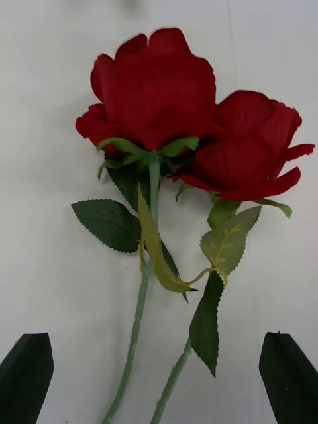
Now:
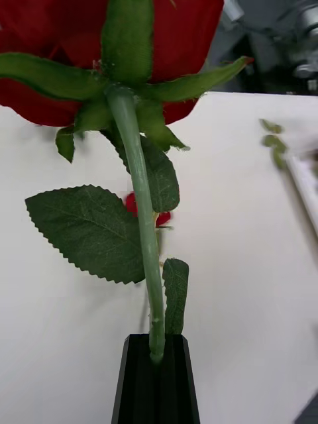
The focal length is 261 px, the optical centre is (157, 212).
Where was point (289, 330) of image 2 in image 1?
out of view
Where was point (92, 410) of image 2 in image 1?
out of view
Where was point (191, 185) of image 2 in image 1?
out of view
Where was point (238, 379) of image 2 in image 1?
out of view
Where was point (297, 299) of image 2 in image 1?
out of view
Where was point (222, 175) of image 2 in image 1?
out of view
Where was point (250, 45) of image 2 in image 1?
out of view
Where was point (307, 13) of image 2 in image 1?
out of view
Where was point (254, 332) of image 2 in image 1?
out of view
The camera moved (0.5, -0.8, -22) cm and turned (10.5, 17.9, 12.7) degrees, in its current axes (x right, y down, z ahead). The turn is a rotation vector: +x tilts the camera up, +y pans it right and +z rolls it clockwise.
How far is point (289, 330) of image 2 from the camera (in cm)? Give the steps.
Match in image 1: out of view, so can't triangulate
Estimated depth ~ 56.5 cm
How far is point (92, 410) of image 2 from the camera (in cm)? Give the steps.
Match in image 1: out of view, so can't triangulate
Estimated depth ~ 34.1 cm
